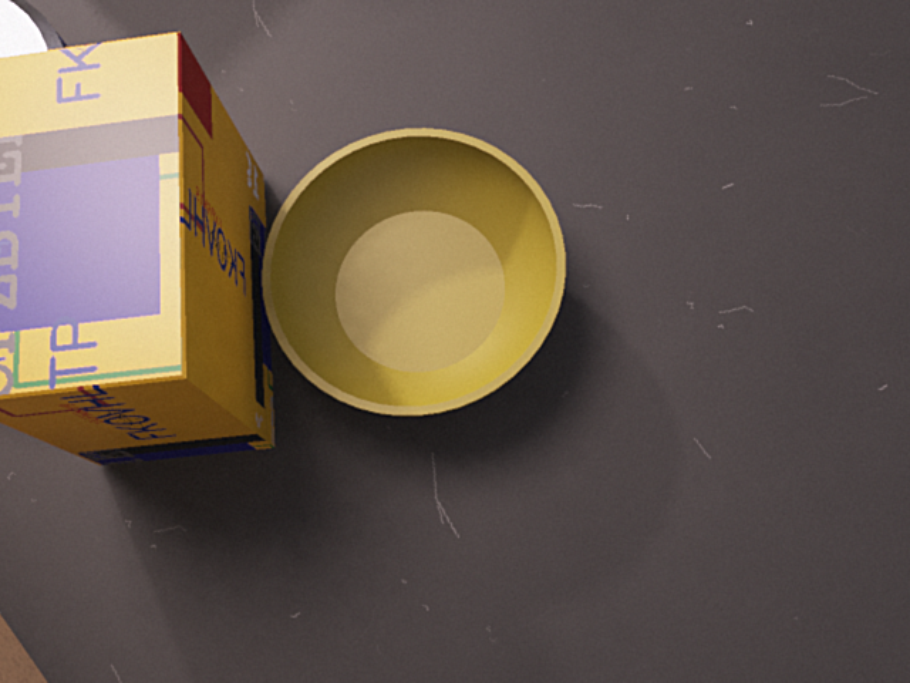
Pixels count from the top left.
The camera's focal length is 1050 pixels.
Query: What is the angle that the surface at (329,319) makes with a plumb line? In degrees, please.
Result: 52 degrees
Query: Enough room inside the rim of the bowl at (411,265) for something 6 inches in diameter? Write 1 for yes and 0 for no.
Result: 0
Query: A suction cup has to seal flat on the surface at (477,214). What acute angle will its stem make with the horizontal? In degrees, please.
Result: 51 degrees
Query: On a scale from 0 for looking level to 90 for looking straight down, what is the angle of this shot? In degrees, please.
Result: 73 degrees
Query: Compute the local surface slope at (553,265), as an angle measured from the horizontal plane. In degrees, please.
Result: 67 degrees
